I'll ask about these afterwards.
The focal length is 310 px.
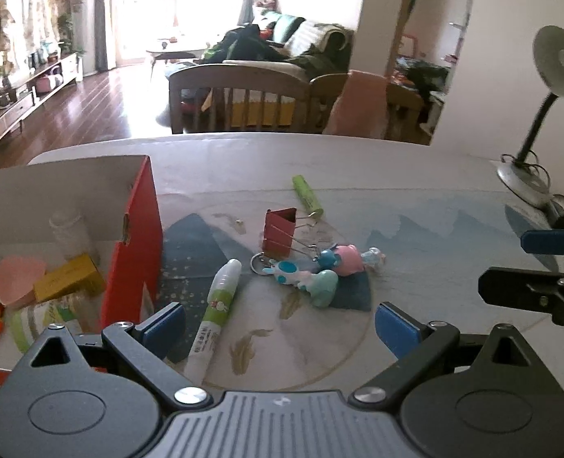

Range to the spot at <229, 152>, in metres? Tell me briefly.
Around 0.501m.
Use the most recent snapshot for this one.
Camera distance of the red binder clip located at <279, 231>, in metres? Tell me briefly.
Estimated at 0.324m.
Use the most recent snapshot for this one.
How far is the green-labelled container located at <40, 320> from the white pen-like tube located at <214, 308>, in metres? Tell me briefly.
Somewhere around 0.161m.
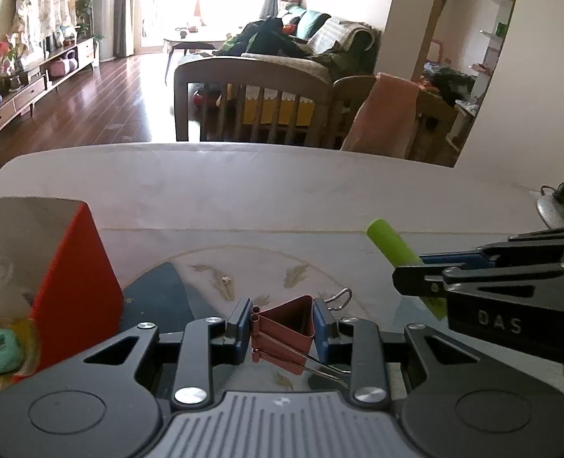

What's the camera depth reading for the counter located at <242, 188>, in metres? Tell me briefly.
0.378m from the camera.
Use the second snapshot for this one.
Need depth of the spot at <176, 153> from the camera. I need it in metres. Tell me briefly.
About 0.416m.
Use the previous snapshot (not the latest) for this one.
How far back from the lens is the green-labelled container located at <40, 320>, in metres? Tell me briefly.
Close to 0.189m.
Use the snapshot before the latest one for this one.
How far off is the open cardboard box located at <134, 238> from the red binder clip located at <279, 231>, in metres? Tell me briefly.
I get 0.156m.
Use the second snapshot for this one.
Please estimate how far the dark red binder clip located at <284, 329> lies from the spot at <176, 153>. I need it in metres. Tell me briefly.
~0.347m
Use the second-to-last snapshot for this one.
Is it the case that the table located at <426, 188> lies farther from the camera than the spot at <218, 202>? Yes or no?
yes
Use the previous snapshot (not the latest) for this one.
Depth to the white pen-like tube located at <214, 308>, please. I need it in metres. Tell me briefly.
Estimated at 0.262m.
